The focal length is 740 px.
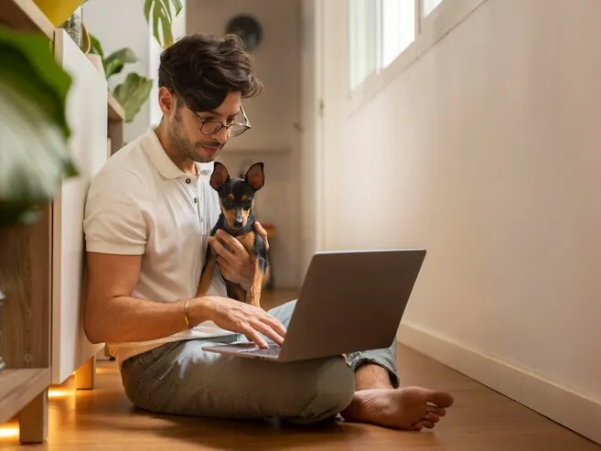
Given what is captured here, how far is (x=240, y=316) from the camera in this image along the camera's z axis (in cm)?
148

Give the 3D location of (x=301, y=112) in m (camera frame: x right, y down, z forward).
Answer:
(0.01, -1.07, 6.98)

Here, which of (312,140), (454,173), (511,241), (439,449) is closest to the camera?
(439,449)

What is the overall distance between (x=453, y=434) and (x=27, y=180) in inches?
55.6

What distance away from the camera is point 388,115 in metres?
3.55

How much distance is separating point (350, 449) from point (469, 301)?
1.08 metres

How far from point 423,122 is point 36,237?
1.87 metres

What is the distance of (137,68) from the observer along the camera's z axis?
3122mm

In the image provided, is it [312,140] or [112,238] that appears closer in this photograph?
[112,238]

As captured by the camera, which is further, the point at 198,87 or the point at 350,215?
the point at 350,215

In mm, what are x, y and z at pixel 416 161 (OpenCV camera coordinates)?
(474, -261, 3019)

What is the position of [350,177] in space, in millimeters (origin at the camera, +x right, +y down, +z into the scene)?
(310, -293, 4566)

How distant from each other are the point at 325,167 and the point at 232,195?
3498 mm

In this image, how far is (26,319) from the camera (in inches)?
56.0

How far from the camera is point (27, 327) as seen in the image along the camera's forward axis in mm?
1425

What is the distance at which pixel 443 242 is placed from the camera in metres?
2.69

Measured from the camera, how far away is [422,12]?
302 centimetres

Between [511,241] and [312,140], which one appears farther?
[312,140]

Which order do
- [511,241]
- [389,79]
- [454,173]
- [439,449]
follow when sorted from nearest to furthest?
[439,449] → [511,241] → [454,173] → [389,79]

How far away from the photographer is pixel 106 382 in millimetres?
2187

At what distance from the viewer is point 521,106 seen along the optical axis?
1.93 m

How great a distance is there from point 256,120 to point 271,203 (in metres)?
0.82

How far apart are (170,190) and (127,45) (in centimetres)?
162
